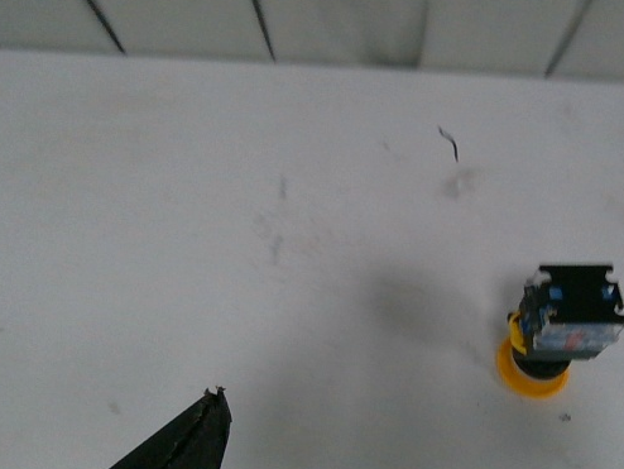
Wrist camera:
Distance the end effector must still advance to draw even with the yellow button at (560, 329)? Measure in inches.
About 4.3 in.
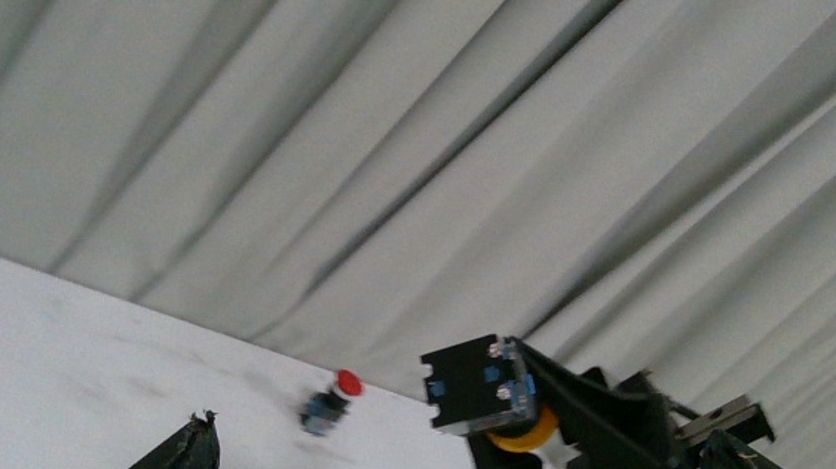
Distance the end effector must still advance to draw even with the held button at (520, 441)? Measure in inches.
About 5.3 in.
